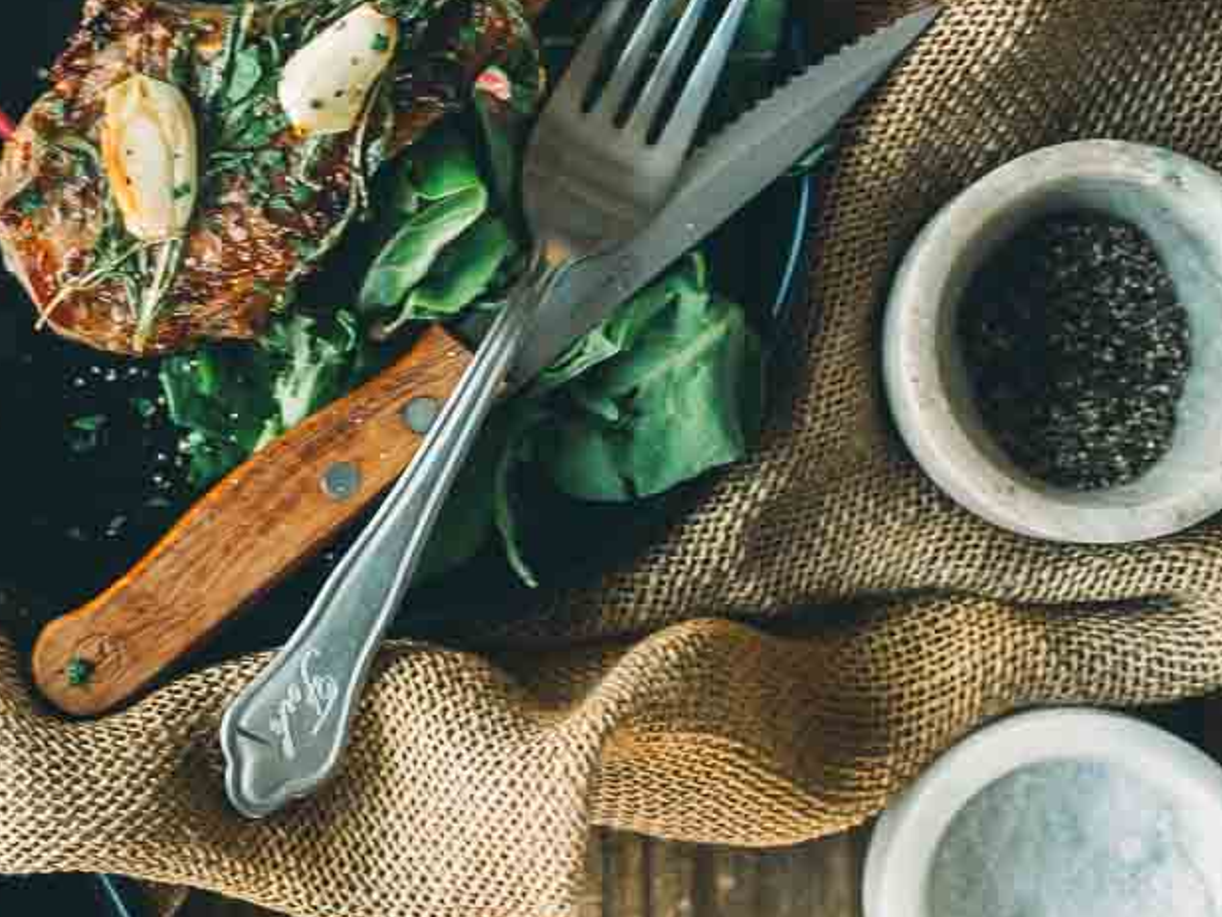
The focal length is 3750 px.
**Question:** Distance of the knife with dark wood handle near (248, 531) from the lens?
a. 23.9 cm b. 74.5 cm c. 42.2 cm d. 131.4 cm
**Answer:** b. 74.5 cm

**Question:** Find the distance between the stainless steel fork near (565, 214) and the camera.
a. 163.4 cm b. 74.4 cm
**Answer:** b. 74.4 cm

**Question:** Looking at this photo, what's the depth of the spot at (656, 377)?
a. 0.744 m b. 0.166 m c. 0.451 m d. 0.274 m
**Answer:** a. 0.744 m

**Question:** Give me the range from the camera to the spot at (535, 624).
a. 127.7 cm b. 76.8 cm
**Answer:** b. 76.8 cm

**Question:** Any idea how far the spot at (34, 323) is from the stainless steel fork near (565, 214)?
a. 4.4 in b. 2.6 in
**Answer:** a. 4.4 in

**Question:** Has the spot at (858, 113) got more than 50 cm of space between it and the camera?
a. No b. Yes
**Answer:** b. Yes

